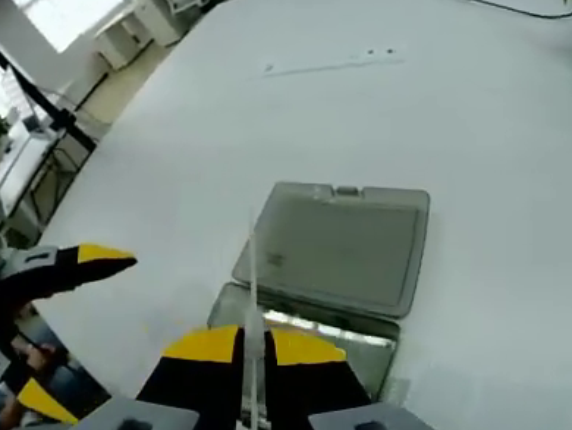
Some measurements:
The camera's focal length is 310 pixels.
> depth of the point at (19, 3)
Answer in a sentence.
The estimated depth of the point at (19, 3) from the camera is 2436 millimetres.
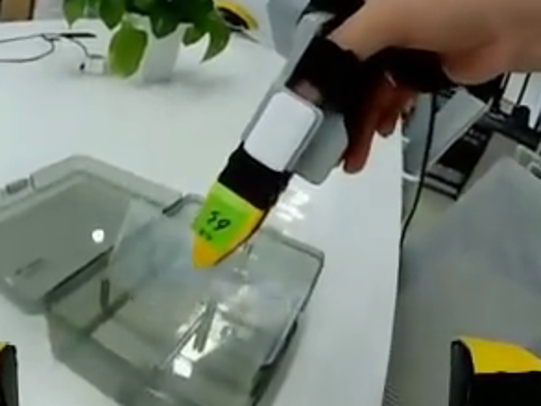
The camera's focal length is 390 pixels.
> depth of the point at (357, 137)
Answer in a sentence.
The estimated depth of the point at (357, 137) from the camera is 208 millimetres.
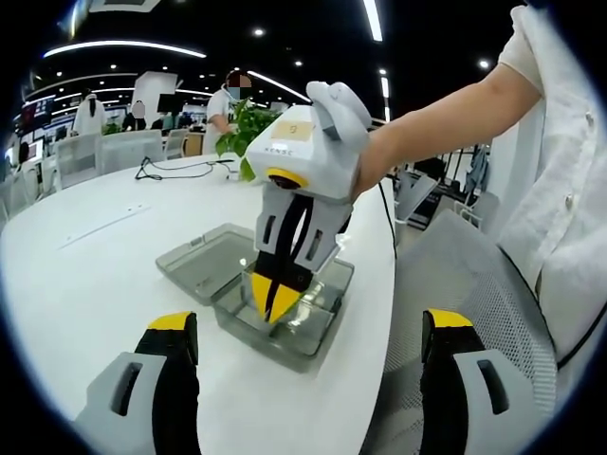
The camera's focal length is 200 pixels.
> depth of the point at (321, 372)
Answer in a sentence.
The estimated depth of the point at (321, 372) from the camera is 164 millimetres.
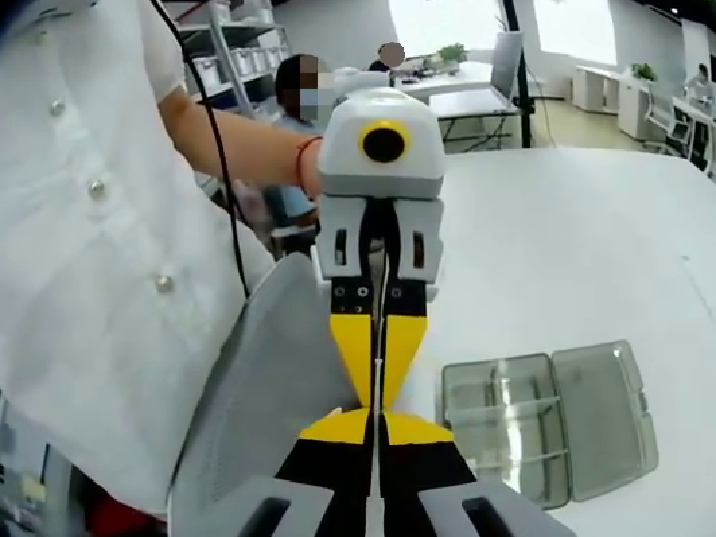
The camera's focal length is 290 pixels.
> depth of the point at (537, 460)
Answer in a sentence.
The estimated depth of the point at (537, 460) from the camera is 192 millimetres.
